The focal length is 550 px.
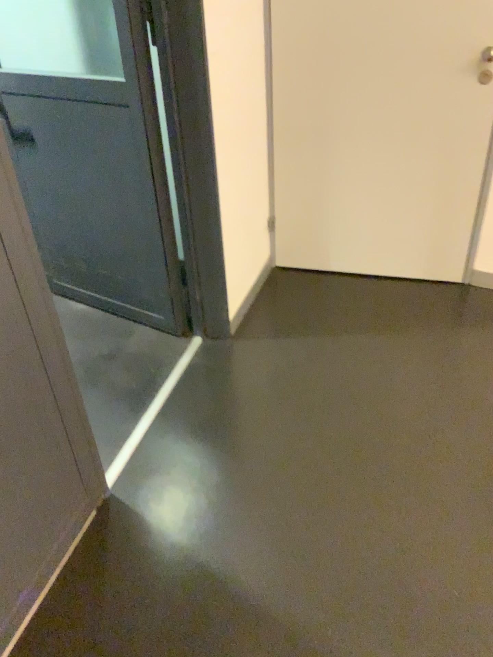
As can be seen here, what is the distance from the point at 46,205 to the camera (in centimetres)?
245

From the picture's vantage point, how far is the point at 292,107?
7.94 ft

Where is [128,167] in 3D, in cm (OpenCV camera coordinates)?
(-44, -58, 205)

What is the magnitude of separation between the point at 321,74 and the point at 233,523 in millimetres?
1807

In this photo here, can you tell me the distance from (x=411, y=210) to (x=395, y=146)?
308mm

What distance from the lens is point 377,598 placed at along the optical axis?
1.42m

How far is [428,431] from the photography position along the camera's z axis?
1.88m

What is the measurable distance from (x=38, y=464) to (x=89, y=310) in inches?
54.0

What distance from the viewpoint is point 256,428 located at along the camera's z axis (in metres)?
1.93

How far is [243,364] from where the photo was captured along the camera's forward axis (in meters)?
2.24

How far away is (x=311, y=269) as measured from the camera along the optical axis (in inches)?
112

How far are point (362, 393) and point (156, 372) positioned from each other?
816mm

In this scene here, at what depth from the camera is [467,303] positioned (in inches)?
99.6

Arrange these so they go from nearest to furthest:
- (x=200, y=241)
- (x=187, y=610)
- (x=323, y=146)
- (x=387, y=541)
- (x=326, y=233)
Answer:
(x=187, y=610) → (x=387, y=541) → (x=200, y=241) → (x=323, y=146) → (x=326, y=233)

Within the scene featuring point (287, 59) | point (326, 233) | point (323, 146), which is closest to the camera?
point (287, 59)

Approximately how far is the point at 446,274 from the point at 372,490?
4.41 feet

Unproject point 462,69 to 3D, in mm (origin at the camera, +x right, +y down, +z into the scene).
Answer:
(849, -988, 2156)

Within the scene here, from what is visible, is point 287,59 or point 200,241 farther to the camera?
point 287,59

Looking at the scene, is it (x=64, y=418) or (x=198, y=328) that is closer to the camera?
(x=64, y=418)

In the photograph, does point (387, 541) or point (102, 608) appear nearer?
point (102, 608)

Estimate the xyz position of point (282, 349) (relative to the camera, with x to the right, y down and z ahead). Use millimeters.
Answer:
(156, 116, 2312)

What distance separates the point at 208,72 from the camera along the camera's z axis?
1829 millimetres

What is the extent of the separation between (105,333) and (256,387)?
82cm
